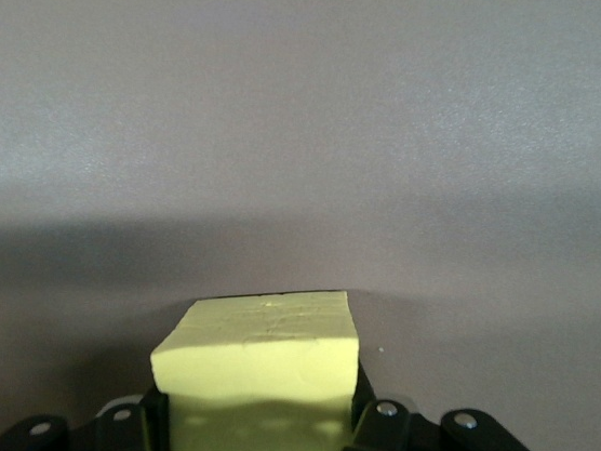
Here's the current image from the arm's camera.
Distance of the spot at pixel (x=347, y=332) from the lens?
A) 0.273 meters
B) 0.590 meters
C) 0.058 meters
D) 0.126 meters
D
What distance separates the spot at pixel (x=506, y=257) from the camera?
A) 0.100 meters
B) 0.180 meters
B
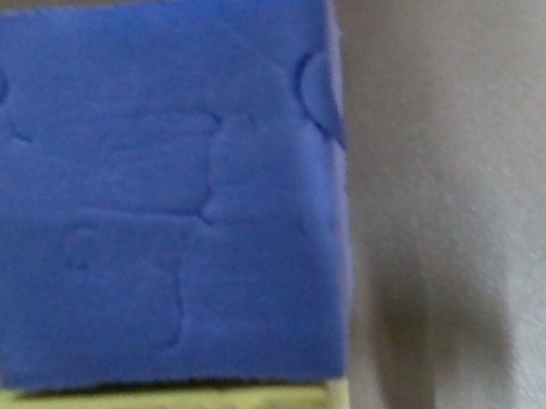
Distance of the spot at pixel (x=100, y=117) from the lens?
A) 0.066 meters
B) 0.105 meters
B
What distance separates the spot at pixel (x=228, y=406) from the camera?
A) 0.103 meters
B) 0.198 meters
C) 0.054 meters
A
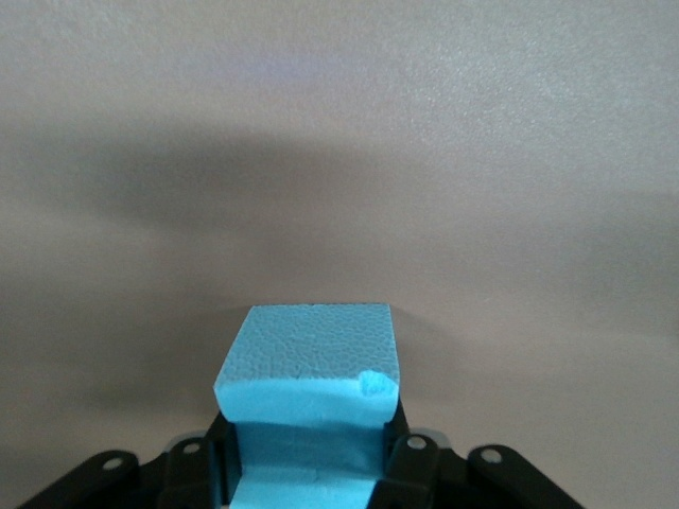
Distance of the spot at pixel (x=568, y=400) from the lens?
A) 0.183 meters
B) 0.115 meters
A
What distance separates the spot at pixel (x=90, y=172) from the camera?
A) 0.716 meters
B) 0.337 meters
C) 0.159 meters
C
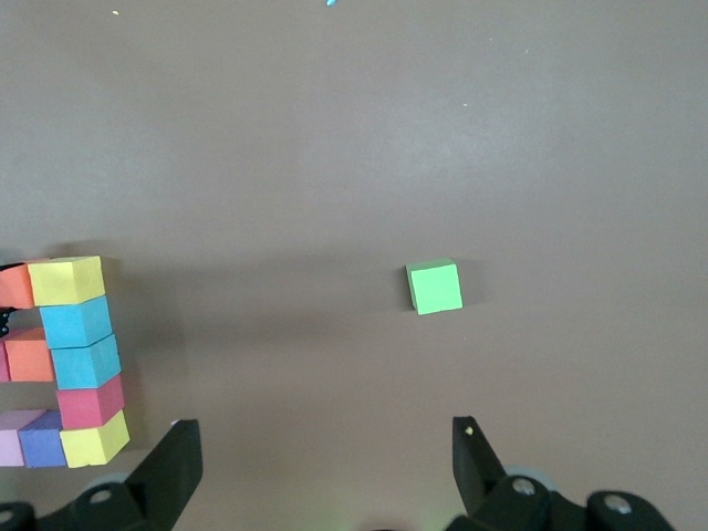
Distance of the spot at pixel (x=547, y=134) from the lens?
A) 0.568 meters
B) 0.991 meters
A
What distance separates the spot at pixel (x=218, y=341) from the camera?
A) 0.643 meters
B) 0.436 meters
A
